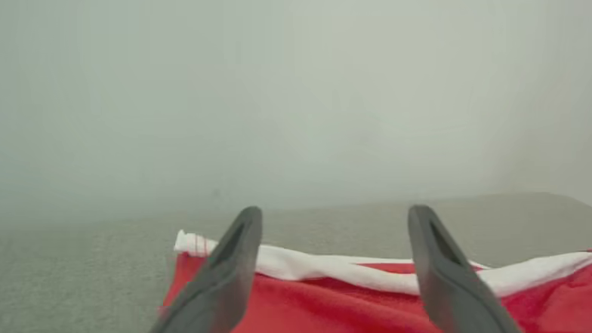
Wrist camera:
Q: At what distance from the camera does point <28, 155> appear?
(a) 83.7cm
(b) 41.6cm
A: b
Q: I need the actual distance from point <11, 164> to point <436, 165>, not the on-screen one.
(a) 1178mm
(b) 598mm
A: b
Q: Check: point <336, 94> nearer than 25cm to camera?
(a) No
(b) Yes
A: a
